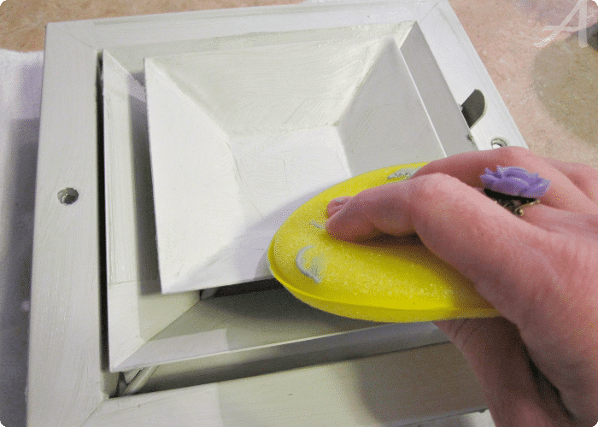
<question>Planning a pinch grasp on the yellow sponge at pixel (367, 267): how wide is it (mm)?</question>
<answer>62 millimeters</answer>
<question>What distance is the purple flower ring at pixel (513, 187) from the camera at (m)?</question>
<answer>0.146 meters</answer>
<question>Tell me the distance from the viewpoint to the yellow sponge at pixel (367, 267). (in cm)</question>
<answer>17.2 centimeters</answer>
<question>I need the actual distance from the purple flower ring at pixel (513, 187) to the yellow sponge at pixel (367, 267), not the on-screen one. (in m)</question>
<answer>0.058 meters</answer>
